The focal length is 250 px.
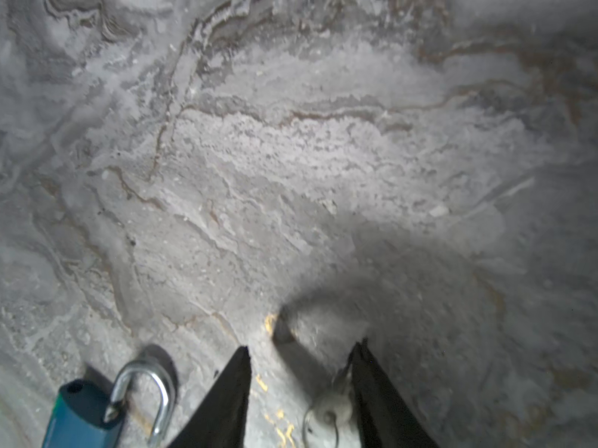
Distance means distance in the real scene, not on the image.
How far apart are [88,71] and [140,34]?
0.04m

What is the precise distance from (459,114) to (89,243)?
0.19 metres

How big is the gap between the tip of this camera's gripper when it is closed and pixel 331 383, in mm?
19

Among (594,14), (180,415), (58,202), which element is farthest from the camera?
(58,202)

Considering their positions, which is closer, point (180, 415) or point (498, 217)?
point (498, 217)

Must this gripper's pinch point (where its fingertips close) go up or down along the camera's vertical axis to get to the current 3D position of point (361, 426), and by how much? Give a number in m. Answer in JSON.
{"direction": "down", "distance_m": 0.017}

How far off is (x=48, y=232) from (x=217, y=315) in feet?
0.41

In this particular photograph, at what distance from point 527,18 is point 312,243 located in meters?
0.11

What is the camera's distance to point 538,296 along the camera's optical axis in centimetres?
8.3

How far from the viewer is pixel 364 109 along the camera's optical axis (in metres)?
0.10

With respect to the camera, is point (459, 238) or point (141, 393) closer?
point (459, 238)

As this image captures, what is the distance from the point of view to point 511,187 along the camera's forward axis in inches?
3.34

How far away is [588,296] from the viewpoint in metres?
0.08

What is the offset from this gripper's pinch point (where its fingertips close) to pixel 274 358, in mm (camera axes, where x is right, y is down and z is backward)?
(-11, 7, -15)

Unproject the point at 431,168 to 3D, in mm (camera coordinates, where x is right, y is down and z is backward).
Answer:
(49, -19, -92)

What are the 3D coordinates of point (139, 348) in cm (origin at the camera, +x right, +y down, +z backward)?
(-8.3, 6.1, -13.3)

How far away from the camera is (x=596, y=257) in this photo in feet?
0.26

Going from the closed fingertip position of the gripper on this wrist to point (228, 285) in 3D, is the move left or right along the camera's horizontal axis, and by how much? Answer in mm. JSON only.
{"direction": "left", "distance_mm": 33}

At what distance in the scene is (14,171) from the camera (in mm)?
164

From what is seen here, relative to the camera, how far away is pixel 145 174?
0.13m

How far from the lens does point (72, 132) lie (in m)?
0.15

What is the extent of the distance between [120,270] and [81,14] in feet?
0.47

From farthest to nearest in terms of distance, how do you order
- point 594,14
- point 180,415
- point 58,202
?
1. point 58,202
2. point 180,415
3. point 594,14

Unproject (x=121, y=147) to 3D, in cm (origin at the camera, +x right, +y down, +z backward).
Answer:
(-9.7, -3.9, -13.7)

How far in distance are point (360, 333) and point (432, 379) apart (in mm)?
29

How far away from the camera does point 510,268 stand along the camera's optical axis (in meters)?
0.09
